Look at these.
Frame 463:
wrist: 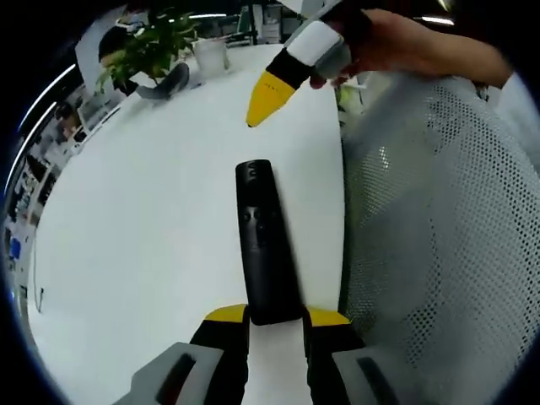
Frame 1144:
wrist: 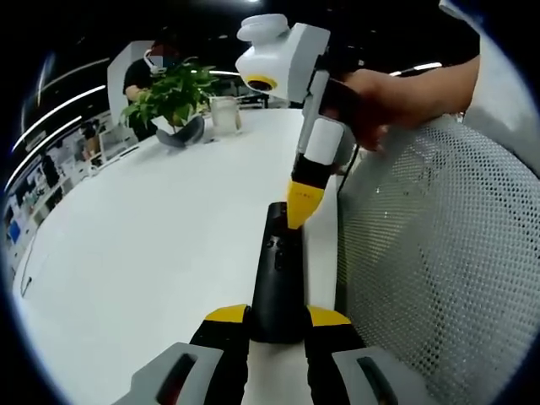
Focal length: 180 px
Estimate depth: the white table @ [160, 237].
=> Around 18.8cm
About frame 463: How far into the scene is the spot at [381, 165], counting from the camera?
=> Around 14.7cm
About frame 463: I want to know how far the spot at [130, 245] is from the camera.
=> Around 14.9cm
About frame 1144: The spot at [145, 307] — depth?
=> Around 11.5cm
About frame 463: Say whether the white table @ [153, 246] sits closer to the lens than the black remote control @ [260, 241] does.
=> Nope
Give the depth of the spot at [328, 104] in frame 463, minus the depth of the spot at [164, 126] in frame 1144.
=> -20.4cm
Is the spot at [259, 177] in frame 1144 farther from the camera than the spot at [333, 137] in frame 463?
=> Yep
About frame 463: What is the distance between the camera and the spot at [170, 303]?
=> Around 12.2cm
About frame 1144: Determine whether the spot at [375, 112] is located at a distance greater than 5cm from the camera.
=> Yep
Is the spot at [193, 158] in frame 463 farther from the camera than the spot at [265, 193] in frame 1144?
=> Nope
